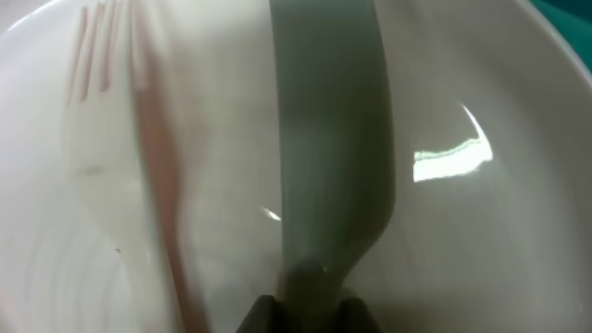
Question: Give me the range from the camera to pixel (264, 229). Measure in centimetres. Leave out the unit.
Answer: 9.8

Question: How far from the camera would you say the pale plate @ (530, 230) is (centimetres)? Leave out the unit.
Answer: 8.8

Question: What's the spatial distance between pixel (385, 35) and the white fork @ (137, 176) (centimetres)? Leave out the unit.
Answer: 6.3

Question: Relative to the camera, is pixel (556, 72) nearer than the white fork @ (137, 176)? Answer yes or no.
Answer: yes

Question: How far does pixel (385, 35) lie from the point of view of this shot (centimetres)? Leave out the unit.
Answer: 9.2

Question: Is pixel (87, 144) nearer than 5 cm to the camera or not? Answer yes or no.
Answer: no

